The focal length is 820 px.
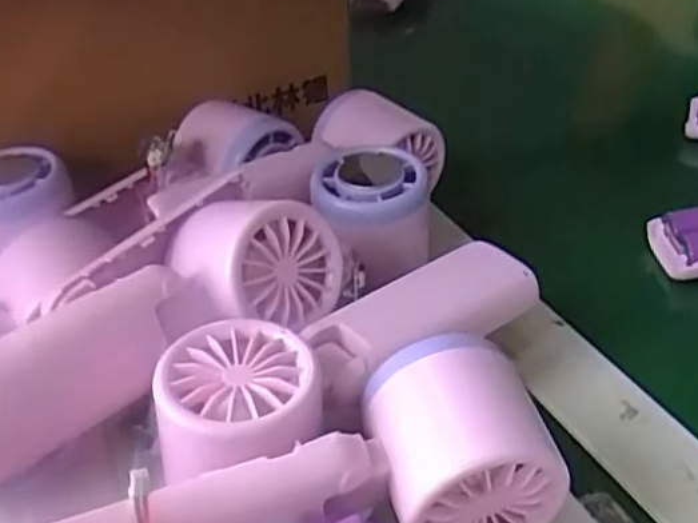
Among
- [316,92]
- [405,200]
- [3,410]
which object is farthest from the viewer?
[316,92]

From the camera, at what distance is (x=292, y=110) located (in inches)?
19.98

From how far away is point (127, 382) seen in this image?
29.5cm

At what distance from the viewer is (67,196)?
0.393 metres

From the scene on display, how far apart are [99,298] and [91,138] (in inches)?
11.98

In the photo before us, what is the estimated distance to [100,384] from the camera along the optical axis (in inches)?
11.41

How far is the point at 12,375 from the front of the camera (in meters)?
0.271

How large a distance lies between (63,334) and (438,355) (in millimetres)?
128

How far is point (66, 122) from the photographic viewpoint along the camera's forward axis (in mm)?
540

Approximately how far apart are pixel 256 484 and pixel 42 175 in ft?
0.725

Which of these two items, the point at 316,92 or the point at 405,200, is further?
the point at 316,92

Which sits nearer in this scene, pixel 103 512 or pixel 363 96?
pixel 103 512

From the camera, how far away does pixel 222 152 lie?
1.410ft

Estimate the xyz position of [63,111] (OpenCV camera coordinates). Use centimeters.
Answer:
(-18.3, -9.6, 52.7)

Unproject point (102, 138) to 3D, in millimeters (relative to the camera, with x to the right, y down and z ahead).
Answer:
(-170, -85, 566)

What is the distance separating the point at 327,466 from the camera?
25.1cm

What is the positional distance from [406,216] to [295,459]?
0.154 meters

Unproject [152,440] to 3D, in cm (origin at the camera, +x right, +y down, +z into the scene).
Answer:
(-7.2, 6.6, 30.2)

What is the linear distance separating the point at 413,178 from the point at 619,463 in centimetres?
15.6

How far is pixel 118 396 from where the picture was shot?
295mm

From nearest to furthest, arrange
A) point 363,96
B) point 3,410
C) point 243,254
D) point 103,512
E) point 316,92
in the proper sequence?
point 103,512 → point 3,410 → point 243,254 → point 363,96 → point 316,92

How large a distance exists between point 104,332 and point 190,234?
0.211 ft

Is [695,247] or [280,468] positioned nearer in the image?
[280,468]
